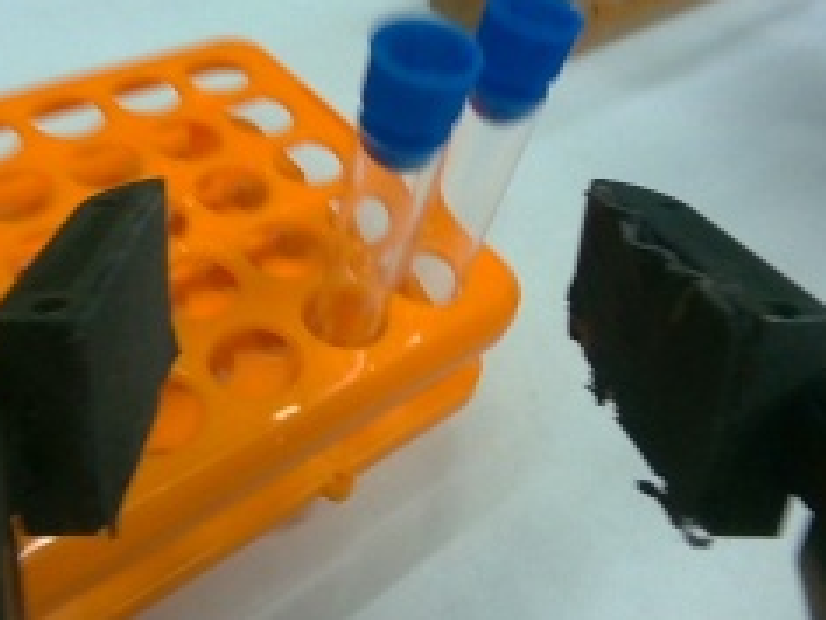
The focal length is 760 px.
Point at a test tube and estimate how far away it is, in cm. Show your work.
Pixel: (425, 54)
Edge pixels: (347, 168), (430, 196)
Size in pixels = sqrt((430 - 347)**2 + (196 - 168)**2) = 88 px
Real size ~ 1.4 cm
Depth = focal length * real size / size in pixels = 760 * 1.4 / 88 = 12.1 cm
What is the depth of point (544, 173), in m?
0.281
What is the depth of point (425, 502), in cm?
18.2
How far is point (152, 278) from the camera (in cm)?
9.3
